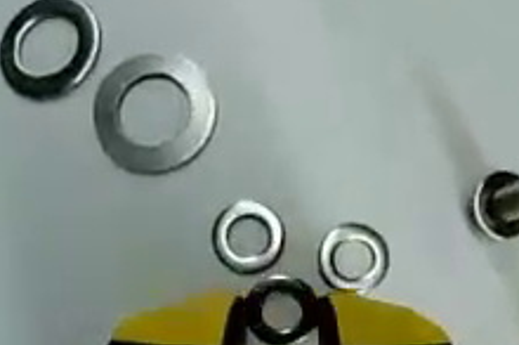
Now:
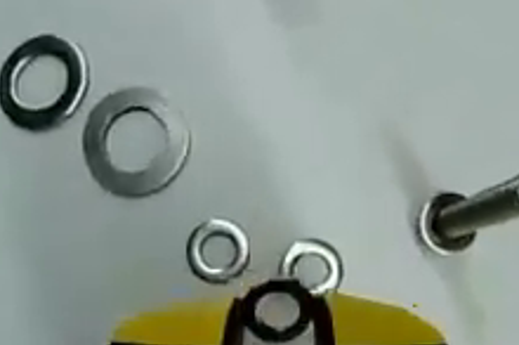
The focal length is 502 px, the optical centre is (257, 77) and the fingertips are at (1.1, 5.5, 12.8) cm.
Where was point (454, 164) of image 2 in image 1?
[504, 142]
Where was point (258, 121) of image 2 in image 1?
[293, 91]
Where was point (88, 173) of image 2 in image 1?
[99, 148]
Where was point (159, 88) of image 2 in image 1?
[181, 54]
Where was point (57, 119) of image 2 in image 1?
[65, 87]
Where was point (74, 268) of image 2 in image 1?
[78, 253]
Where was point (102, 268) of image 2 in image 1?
[113, 255]
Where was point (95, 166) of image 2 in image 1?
[107, 140]
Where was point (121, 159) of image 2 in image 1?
[137, 132]
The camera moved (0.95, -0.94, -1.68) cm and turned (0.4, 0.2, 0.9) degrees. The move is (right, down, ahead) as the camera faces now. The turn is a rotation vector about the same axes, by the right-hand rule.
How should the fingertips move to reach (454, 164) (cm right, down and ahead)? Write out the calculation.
Same point in image 1: (504, 142)
Lens distortion: too large to triangulate
Depth by eye ≈ 15.6 cm
Right of the camera ≈ 6.5 cm
Down from the camera ≈ 2.9 cm
Offset = (right, down, depth) - fingertips = (6.5, 2.9, 15.6) - (1.1, 5.5, 12.8) = (5.4, -2.6, 2.8) cm
If I closed now, would that point be between the fingertips? no
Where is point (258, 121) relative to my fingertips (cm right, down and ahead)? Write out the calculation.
Same point in image 1: (293, 91)
Lens distortion: small
Without the rotation = (293, 91) rotated by (-0.4, -0.2, -0.9) degrees = (291, 94)
Parallax in x = 291 - 258 = 33 px
Pixels from centre = 291 - 257 = 34 px
Depth = (focal length * move right - pixels from centre * move ahead) / parallax = (502 * 0.95 - 34 * (-1.68)) / 33 = (476.9 - (-57.12)) / 33 = 534.02 / 33 = 16.2 cm
Right of the camera = (x - centre x) * depth / focal length = (258 - 257) * 16.2 / 502 = 0.0 cm
Down from the camera = (y - centre y) * depth / focal length = (121 - 77) * 16.2 / 502 = 1.4 cm
Offset = (right, down, depth) - fingertips = (0.0, 1.4, 16.2) - (1.1, 5.5, 12.8) = (-1.1, -4.1, 3.4) cm
If I closed now, would that point be between the fingertips? no
